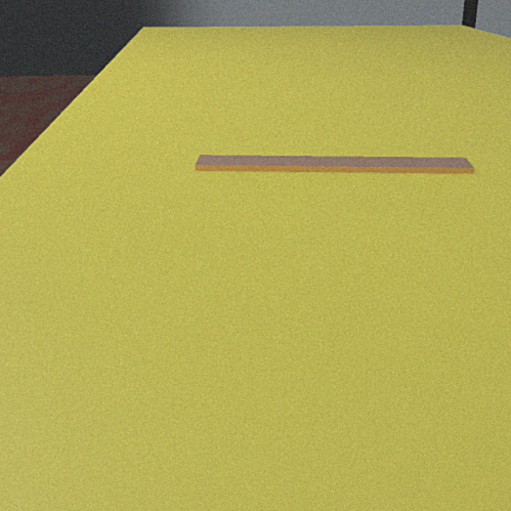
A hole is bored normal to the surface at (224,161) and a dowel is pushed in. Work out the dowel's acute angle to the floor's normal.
1°.
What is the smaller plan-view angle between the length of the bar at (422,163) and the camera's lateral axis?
4°.
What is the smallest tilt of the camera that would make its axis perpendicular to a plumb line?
25°.
